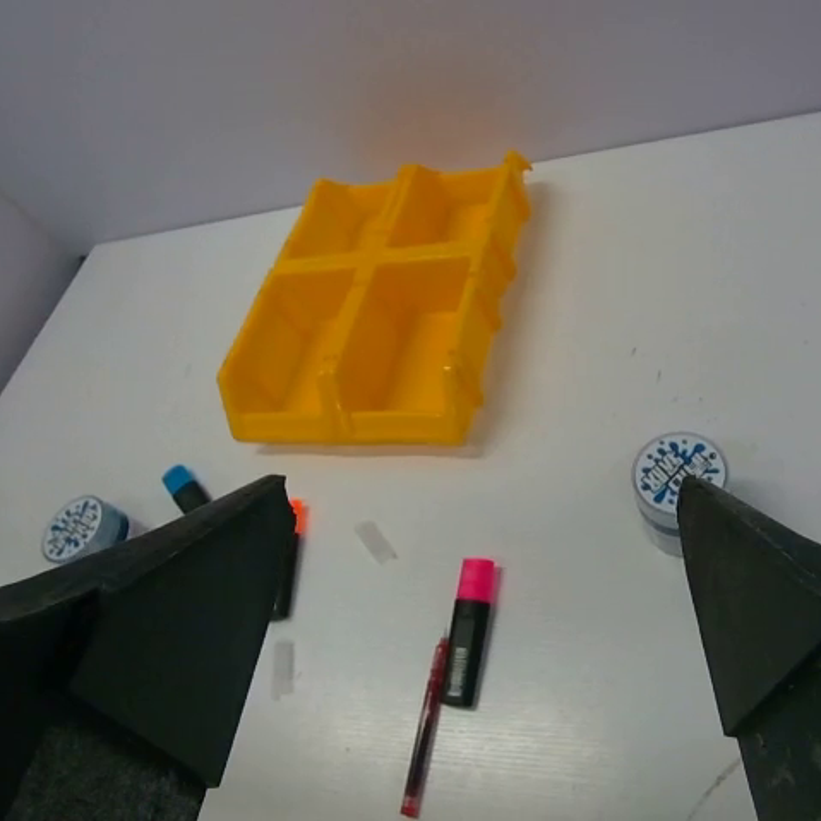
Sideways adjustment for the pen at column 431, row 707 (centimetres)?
5.0 left

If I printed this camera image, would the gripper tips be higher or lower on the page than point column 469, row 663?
higher

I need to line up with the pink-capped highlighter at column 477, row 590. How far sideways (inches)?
0.7 left

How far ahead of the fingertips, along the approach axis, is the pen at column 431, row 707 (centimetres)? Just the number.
6.1

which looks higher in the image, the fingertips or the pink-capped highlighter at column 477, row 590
the fingertips

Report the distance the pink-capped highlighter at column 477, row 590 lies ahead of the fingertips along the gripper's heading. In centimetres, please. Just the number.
13.6

